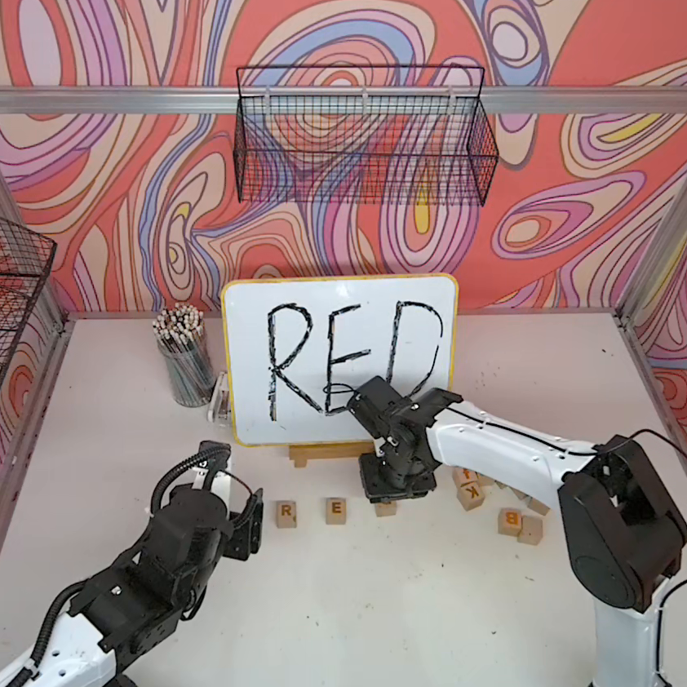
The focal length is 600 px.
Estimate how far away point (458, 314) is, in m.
0.891
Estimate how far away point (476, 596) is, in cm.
86.6
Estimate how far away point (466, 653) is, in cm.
82.7
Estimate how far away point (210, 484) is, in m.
0.664
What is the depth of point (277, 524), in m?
0.926
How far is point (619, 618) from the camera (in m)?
0.554
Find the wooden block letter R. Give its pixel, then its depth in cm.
(286, 514), 91.8 cm
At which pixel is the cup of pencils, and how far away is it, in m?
(180, 332), 0.947 m
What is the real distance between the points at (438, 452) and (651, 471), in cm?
20.9
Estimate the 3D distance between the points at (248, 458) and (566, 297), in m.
0.760
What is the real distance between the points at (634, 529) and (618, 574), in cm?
4.9
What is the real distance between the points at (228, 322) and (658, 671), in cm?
66.6
